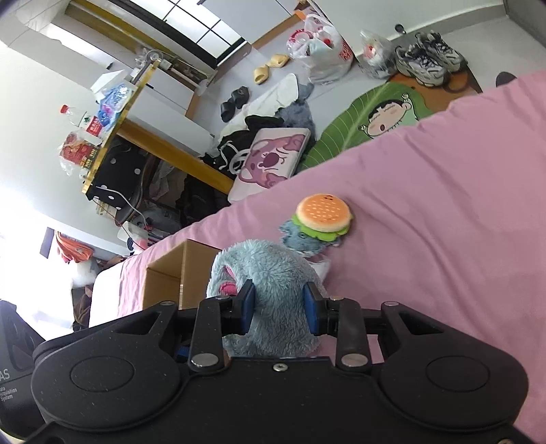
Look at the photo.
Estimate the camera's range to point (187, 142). 1.51 m.
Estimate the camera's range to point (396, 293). 0.21 m.
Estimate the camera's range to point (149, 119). 1.30 m.
